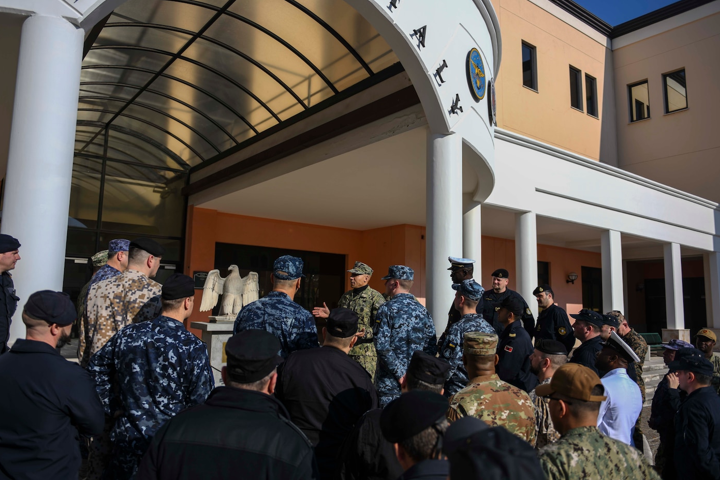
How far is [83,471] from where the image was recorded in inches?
146

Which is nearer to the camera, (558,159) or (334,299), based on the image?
(558,159)

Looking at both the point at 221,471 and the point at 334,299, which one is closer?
the point at 221,471

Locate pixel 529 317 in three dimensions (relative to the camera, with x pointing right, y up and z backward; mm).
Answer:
(2062, -946, -6239)

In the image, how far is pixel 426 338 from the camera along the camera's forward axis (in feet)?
13.5

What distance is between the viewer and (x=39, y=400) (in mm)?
2181

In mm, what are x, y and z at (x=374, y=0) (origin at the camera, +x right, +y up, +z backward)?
(159, 2636, -5639)

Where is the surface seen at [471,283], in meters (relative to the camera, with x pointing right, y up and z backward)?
(0.89, -0.35, -4.08)

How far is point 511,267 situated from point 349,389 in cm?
1558

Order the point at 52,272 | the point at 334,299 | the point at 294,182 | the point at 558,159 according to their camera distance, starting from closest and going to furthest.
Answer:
the point at 52,272 < the point at 294,182 < the point at 558,159 < the point at 334,299

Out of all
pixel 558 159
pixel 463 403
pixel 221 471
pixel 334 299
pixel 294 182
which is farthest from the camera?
pixel 334 299

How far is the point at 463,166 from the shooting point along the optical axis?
888 cm

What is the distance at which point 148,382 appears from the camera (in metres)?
2.52

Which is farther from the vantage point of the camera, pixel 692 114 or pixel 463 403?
pixel 692 114

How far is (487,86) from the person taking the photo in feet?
26.9

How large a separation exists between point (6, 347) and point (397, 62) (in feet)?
19.1

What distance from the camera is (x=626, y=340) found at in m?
5.35

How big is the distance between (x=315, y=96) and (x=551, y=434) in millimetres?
7230

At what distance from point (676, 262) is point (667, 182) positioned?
467 cm

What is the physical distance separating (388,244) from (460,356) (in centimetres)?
1121

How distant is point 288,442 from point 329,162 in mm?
7474

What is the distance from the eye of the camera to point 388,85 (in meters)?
7.51

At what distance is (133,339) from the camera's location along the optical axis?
8.22 ft
